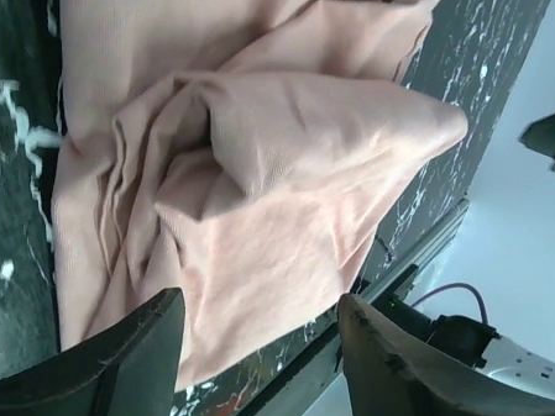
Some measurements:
### Work out how far the surface at column 27, row 131 is from the camera's viewpoint. Tell me briefly.
It's 15.1 centimeters away.

### nearer the camera? the surface at column 64, row 410 or the surface at column 449, row 67
Tell me briefly.
The surface at column 64, row 410 is closer.

### Looking at this photo, what's the depth of the surface at column 527, row 407? Tell me briefly.
Close to 6.2 centimeters.

### From this vantage point, how far off is the surface at column 443, row 264? Tell me briefly.
Roughly 89.3 centimeters.

### Tell me the distance from the viewpoint to the surface at column 174, row 235. Tell me briefly.
Roughly 17.7 centimeters from the viewpoint.

### Guess how far the surface at column 321, row 49 is from the lens. Tell me briefly.
Somewhere near 22.9 centimeters.

### In the actual world, the surface at column 27, row 131 is how far from the surface at column 321, row 49? Tell me briefly.
Somewhere around 13.5 centimeters.

### Between the surface at column 64, row 410 and the surface at column 449, row 67, what's the distance? Tell me briefly.
It's about 44.5 centimeters.

